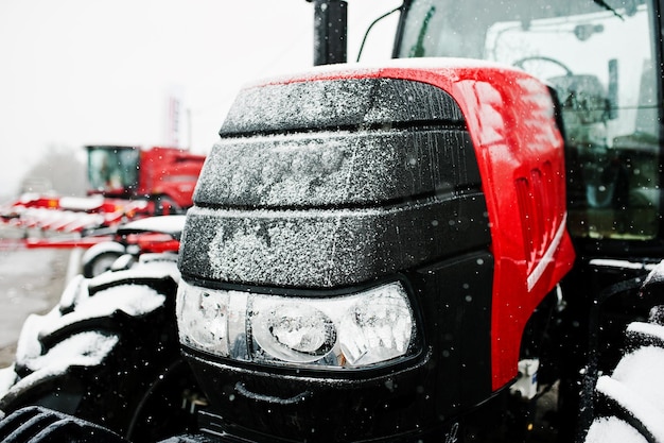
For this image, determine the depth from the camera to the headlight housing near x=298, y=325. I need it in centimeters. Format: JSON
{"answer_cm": 280.3}
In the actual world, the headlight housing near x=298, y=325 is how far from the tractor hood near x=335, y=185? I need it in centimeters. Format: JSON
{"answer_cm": 43.2}
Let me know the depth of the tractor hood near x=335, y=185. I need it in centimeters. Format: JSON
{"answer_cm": 279.4}
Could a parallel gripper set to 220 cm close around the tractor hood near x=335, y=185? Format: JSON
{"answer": true}
